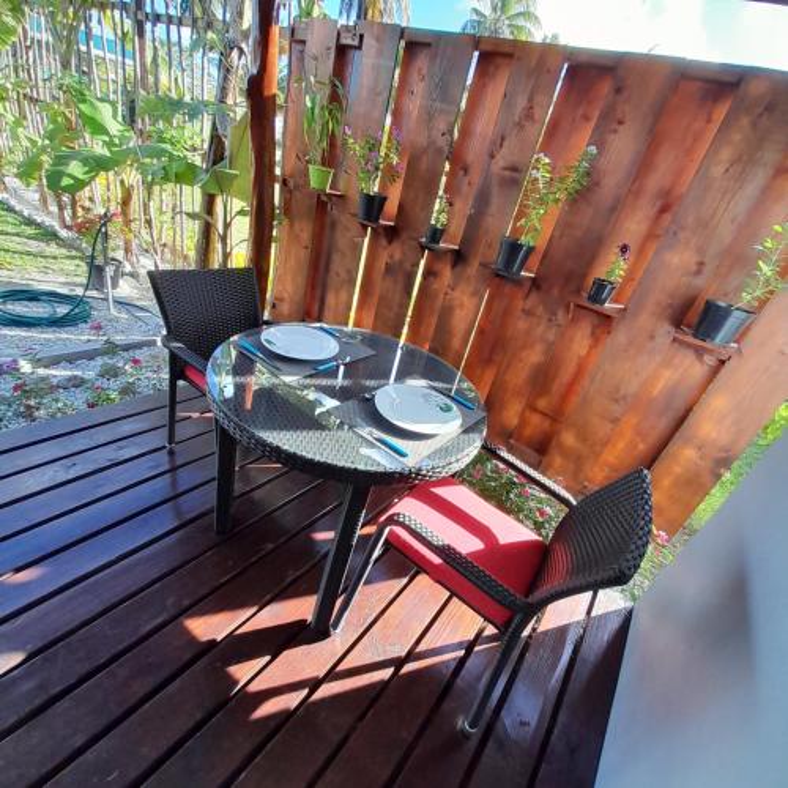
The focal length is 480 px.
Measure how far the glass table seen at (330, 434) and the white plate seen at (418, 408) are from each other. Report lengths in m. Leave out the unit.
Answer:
0.28
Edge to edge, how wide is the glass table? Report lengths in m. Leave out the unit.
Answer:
0.83
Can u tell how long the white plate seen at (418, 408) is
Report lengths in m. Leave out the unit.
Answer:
0.26
